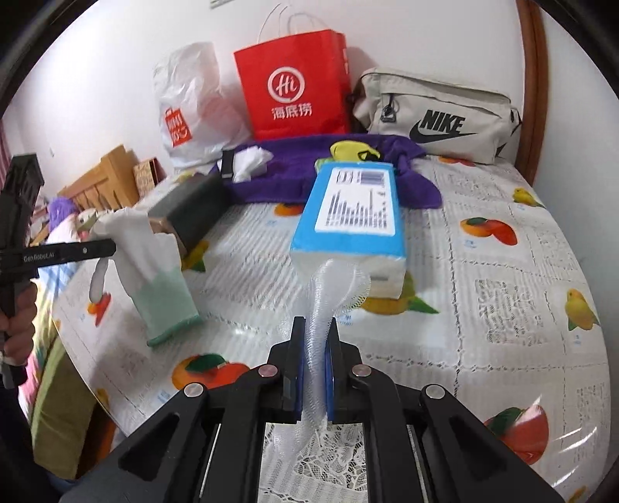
The z-distance from the camera to the point at (498, 221) is 25.2 cm.
Looking through the camera, the point at (202, 341) is about 19.5 cm away.
Measured from the camera, the closer of the point at (479, 129) and the point at (338, 239) is the point at (338, 239).
Seen from the camera, the point at (385, 399) lies at a depth of 6.3 cm.
The point at (380, 325) is at a depth of 18.5 cm.
The depth at the point at (171, 227) is 25.0 cm.
